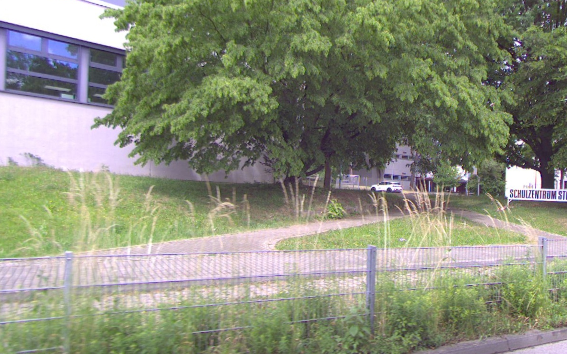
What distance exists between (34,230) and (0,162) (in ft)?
23.4

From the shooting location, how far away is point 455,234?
13.4 m

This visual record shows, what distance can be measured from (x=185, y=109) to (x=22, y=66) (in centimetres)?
1181

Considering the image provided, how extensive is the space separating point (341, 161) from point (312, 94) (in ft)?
12.6

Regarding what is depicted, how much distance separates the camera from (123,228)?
461 inches

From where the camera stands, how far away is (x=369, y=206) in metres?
18.3

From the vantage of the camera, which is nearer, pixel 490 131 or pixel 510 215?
pixel 490 131

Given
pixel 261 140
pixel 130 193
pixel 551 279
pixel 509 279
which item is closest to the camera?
pixel 509 279

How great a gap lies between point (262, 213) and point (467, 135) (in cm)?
828

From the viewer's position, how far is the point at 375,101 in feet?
53.0

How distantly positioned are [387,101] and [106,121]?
447 inches

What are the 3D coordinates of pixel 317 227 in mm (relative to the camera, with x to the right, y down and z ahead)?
(948, 1323, 12645)

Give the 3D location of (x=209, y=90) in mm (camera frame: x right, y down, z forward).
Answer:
(-1912, -2183, 12749)

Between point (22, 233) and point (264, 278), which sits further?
point (22, 233)

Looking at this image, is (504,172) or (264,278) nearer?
(264,278)

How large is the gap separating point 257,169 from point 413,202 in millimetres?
10290

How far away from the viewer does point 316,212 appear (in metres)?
15.7

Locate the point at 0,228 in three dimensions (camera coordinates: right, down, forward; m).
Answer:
(-6.08, 1.10, 10.91)

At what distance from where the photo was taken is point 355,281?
772cm

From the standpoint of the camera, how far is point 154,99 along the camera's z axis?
14.6 metres

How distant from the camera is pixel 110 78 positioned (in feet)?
62.3

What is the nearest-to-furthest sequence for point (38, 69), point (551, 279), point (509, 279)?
point (509, 279), point (551, 279), point (38, 69)

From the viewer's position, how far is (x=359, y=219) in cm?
1430
